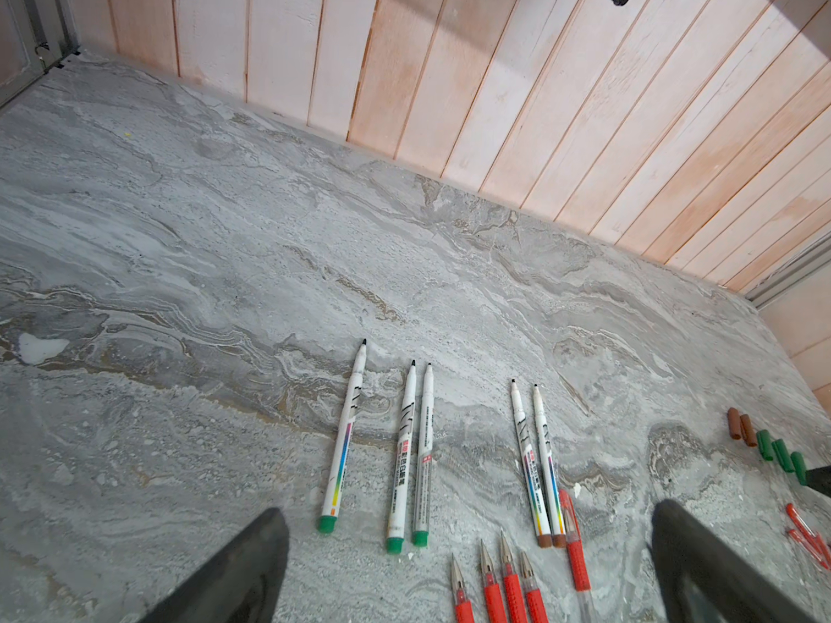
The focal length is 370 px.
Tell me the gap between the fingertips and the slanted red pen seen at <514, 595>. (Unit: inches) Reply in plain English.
7.8 inches from the fingertips.
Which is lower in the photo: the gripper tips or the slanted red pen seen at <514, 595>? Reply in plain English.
The slanted red pen seen at <514, 595> is lower in the photo.
